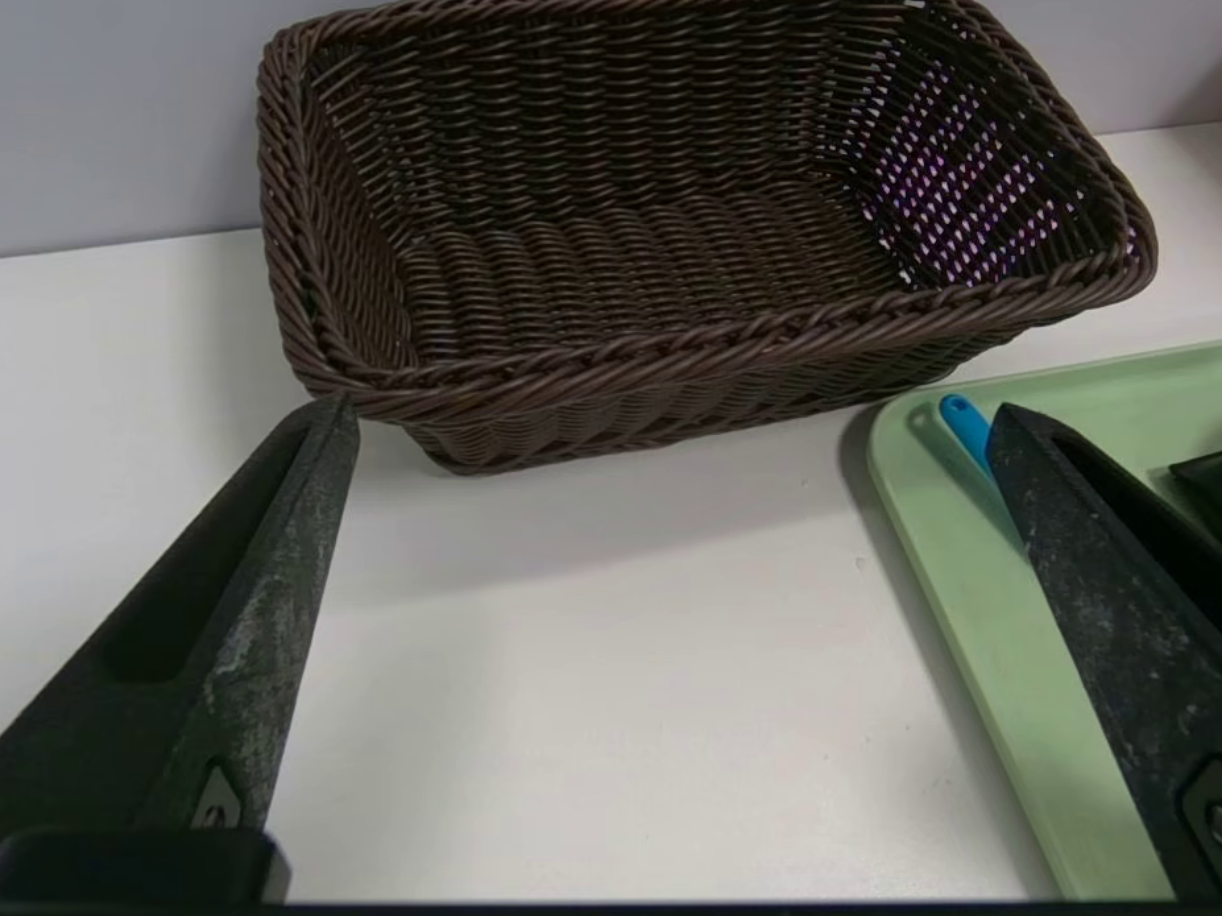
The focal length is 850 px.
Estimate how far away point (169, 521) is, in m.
0.328
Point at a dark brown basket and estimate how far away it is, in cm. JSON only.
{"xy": [667, 210], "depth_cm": 42.0}
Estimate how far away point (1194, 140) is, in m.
0.491
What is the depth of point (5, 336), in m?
0.378
